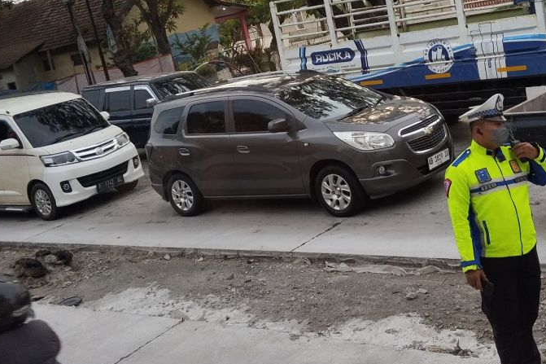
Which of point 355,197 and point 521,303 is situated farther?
point 355,197

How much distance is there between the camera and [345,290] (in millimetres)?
6945

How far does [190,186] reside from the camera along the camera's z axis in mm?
10794

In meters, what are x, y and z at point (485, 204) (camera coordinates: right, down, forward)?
(1.13, 0.12, 4.21)

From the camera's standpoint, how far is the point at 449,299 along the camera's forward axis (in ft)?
20.5

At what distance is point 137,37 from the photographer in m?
30.4

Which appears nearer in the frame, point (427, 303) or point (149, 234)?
point (427, 303)

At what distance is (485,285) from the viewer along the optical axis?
4.24 m

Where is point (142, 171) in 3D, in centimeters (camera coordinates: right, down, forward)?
(-224, -19, 1394)

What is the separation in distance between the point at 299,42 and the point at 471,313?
842 centimetres

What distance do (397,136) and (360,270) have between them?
208cm

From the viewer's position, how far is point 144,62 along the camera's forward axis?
27.5 metres

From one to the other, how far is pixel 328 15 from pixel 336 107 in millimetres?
3491

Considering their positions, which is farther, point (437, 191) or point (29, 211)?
point (29, 211)

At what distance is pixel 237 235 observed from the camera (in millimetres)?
9437

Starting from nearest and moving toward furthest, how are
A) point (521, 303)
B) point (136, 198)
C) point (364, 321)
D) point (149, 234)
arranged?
point (521, 303)
point (364, 321)
point (149, 234)
point (136, 198)

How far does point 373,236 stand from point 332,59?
5.27m

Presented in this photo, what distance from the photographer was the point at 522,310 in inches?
170

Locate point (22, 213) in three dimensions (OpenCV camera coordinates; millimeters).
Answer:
(-4308, 541, 14036)

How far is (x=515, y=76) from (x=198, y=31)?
23.5 m

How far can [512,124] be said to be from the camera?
23.0ft

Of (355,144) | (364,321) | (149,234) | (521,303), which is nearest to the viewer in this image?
(521,303)

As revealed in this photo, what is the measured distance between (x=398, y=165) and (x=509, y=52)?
9.42 feet
